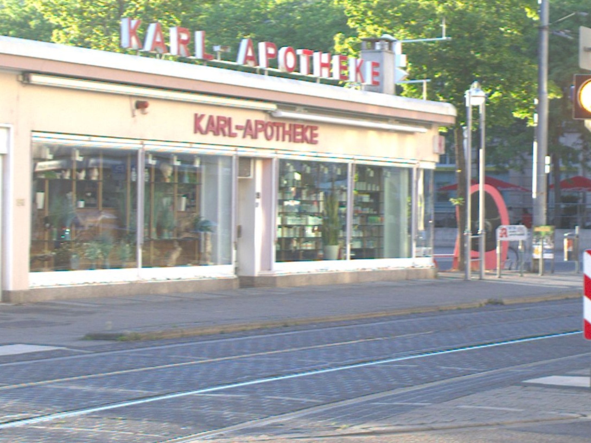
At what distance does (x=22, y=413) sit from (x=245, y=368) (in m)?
4.23

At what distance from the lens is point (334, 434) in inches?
464

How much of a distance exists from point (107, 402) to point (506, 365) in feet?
15.9

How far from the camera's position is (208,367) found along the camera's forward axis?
1683 centimetres

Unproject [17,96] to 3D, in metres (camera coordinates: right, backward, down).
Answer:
(-4.23, -28.31, -1.89)

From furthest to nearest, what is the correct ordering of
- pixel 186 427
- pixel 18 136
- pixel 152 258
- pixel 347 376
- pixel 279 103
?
pixel 279 103
pixel 152 258
pixel 18 136
pixel 347 376
pixel 186 427

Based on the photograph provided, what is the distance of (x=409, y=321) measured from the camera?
24708 millimetres

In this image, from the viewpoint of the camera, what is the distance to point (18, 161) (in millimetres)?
28581

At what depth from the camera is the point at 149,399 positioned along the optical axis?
13.9 metres

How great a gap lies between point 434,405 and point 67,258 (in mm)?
18105

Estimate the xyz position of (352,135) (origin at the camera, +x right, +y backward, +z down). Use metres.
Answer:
(1.18, -38.46, -1.76)

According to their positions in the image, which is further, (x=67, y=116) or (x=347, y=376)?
(x=67, y=116)

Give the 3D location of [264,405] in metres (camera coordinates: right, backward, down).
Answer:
(-0.23, -13.60, 1.34)

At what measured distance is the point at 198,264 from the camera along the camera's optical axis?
33241 millimetres

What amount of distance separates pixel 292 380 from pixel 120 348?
3.87 meters

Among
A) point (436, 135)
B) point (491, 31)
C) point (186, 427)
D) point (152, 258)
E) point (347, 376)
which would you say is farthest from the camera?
point (491, 31)

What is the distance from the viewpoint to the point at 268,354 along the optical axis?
61.1 ft

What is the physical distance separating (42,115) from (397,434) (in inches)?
711

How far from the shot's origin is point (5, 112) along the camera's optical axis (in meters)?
28.1

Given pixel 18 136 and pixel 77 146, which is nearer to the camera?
pixel 18 136

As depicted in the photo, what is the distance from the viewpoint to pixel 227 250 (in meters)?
34.9

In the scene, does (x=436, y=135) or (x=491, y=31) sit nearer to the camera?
(x=436, y=135)

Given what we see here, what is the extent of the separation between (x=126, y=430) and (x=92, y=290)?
1845 cm
